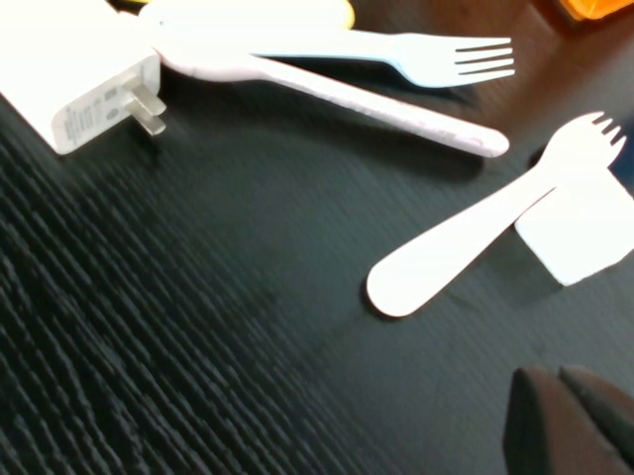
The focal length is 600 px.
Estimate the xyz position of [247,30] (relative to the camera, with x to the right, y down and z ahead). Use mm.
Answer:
(-28, -91, 249)

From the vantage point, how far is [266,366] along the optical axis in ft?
0.66

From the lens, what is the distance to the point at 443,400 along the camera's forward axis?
214 mm

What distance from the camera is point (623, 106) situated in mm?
300

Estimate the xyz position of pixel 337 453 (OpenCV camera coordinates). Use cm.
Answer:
(0.7, 6.6, 19.7)

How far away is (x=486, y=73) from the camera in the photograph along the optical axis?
0.28 meters

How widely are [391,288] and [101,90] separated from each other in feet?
0.40

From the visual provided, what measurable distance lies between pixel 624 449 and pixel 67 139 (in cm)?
18.9

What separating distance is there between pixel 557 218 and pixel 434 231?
47mm

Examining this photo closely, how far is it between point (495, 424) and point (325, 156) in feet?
0.39

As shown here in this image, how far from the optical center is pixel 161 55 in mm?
224

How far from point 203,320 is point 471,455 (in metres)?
0.10

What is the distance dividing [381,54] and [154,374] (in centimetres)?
16.5

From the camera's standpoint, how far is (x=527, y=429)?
4.08 inches

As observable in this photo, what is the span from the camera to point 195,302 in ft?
0.67

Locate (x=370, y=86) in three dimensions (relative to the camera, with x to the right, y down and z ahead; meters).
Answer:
(0.024, -0.072, 0.264)

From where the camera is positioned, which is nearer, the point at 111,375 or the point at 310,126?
the point at 111,375

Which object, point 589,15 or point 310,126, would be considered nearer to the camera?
point 310,126

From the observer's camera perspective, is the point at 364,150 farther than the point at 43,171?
Yes

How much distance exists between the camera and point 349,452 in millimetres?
198

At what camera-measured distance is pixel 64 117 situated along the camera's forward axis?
0.657 ft

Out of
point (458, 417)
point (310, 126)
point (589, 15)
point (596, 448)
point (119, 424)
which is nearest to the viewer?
point (596, 448)

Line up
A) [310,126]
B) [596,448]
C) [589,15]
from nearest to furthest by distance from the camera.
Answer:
[596,448] < [310,126] < [589,15]
